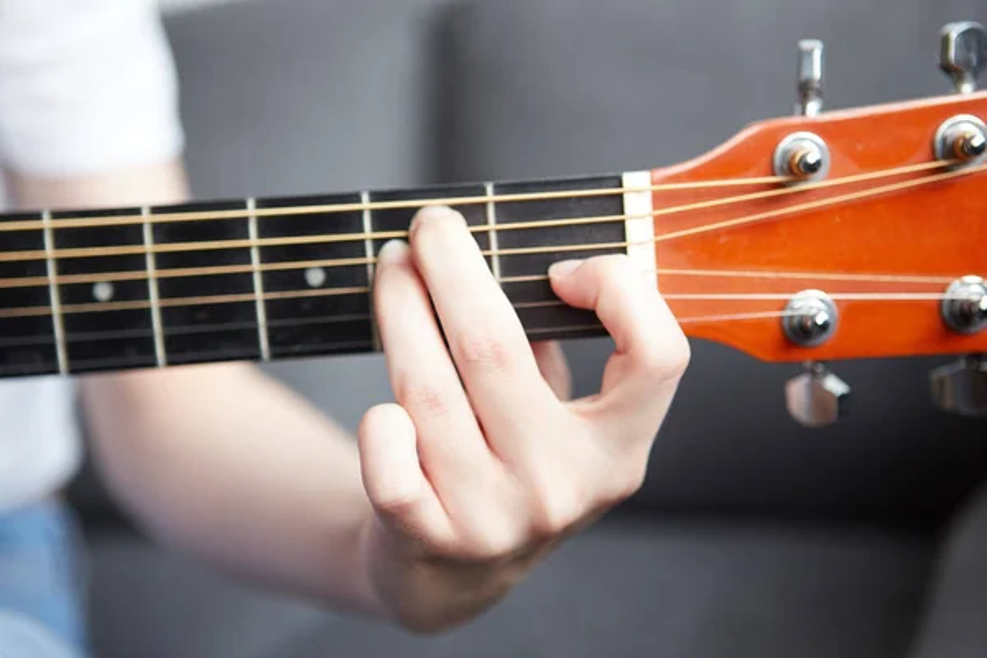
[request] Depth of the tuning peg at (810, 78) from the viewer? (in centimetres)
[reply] 45.5 centimetres
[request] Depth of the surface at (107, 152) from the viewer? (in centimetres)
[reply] 59.9 centimetres
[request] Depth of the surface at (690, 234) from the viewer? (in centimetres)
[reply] 45.6 centimetres
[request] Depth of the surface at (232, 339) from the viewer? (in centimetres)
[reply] 47.3 centimetres
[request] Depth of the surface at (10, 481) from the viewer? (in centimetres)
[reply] 63.6 centimetres
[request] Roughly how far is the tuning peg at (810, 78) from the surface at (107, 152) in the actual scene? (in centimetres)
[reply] 27.0 centimetres
